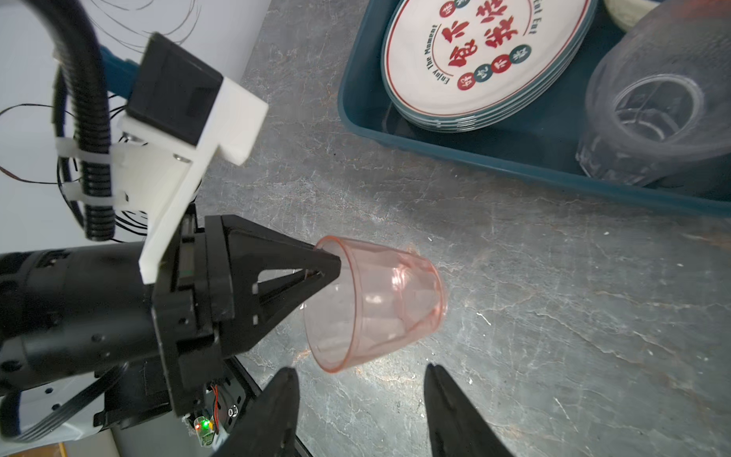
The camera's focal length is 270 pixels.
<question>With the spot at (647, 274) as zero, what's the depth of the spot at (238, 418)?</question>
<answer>~172 mm</answer>
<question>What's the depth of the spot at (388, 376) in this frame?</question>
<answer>~301 mm</answer>
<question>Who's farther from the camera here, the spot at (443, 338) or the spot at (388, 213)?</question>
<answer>the spot at (388, 213)</answer>
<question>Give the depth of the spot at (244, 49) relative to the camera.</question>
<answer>~582 mm</answer>
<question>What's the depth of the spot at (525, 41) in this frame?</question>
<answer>~253 mm</answer>
